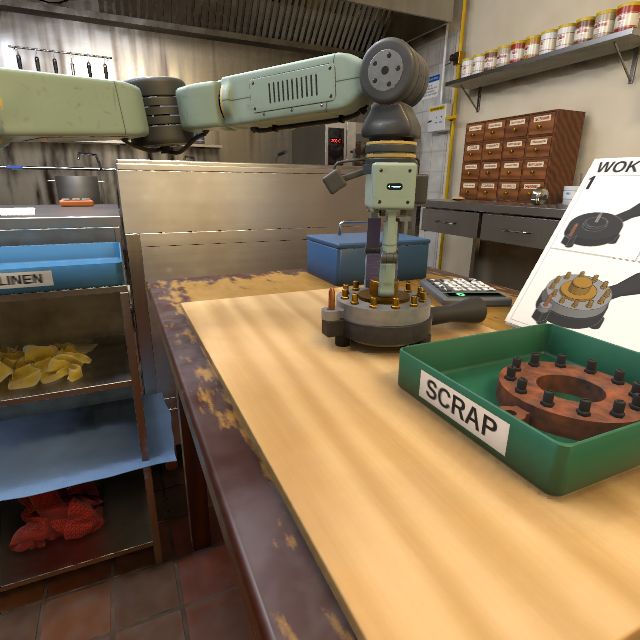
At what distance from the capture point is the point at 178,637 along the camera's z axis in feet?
3.174

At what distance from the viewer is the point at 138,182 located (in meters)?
1.196

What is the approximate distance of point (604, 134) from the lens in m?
2.209

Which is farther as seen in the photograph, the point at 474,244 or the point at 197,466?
the point at 474,244

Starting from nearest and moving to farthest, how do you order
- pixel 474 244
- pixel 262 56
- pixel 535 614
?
pixel 535 614, pixel 474 244, pixel 262 56

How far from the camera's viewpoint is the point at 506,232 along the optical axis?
208.6cm

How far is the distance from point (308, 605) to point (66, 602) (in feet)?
3.729

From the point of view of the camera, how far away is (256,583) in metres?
0.252

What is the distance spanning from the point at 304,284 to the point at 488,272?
237.5cm

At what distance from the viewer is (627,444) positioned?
0.319m

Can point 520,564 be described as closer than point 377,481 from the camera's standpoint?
Yes

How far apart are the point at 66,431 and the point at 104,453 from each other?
7.02 inches

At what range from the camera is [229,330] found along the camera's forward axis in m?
0.644

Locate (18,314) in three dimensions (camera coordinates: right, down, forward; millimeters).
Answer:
(-813, -15, 1166)

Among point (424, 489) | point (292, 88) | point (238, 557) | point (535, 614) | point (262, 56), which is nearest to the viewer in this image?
point (535, 614)

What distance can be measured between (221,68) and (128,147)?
93.7 centimetres

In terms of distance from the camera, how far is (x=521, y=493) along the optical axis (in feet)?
1.019

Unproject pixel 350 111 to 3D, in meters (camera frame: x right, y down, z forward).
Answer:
(0.039, -0.266, 0.552)

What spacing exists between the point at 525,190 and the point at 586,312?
2051mm

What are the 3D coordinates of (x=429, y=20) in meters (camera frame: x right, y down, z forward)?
(0.783, -2.142, 3.091)

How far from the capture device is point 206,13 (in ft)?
10.401

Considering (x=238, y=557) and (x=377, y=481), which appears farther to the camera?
(x=377, y=481)

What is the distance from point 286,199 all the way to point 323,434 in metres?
1.121
